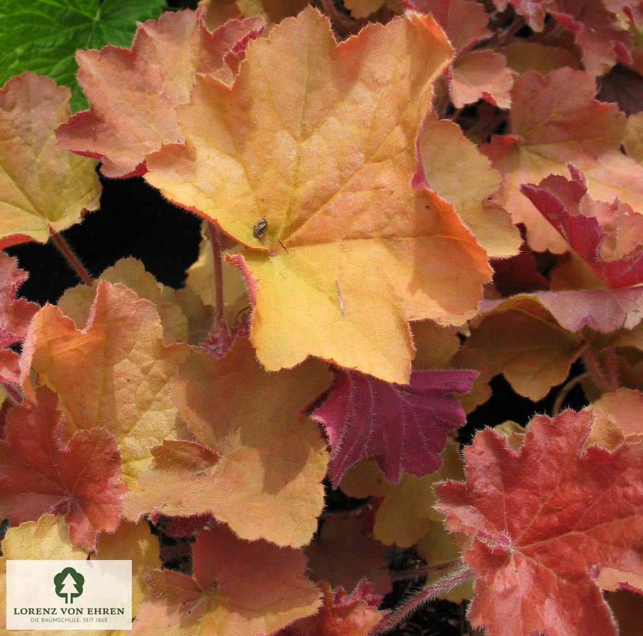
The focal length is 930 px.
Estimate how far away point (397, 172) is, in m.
0.255
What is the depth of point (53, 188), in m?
0.318
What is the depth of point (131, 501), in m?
0.256
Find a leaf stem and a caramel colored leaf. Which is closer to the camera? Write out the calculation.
Leaf stem: at (216, 270), depth: about 31.4 cm
Caramel colored leaf: at (328, 190), depth: about 26.4 cm
Compare the depths: 26.4 < 31.4
Closer to the camera: caramel colored leaf
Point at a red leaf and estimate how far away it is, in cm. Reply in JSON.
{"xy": [393, 420], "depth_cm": 27.7}
